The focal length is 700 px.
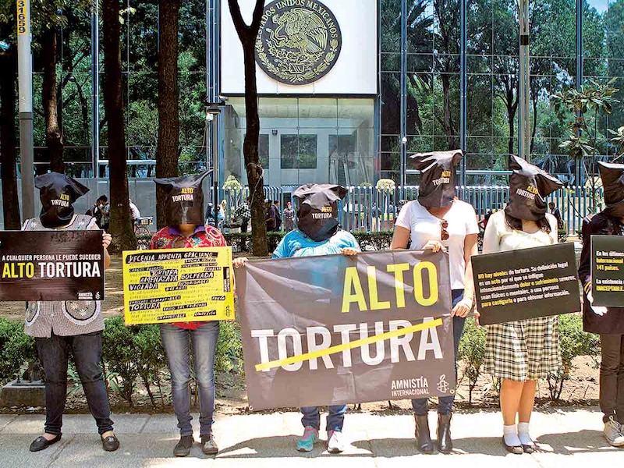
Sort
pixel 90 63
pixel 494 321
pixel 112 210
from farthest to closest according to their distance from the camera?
pixel 90 63, pixel 112 210, pixel 494 321

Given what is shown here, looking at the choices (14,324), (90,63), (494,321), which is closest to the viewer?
(494,321)

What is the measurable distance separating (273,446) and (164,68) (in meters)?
8.31

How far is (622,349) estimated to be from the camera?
5434 millimetres

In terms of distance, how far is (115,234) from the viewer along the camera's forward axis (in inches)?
683

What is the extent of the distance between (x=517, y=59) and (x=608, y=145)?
6.83 meters

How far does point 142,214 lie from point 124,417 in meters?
29.8

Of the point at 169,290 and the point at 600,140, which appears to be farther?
the point at 600,140

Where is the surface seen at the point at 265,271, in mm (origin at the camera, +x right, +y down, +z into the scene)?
(-353, 282, 5305)

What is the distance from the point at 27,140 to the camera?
662 cm

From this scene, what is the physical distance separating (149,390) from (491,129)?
34316 millimetres

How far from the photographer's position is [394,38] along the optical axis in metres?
37.5

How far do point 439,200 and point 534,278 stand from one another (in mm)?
900

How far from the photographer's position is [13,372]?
21.1 feet

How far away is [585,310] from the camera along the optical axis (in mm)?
5461

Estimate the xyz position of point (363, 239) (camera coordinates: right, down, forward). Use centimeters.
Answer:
(159, 16, 2134)

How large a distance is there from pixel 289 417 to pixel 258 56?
3166cm

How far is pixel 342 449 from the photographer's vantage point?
524 cm

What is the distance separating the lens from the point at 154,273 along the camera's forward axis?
525 centimetres

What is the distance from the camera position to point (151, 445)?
545cm

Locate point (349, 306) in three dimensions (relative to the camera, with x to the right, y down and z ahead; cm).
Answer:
(28, 55, 530)

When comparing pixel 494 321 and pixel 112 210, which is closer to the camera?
pixel 494 321
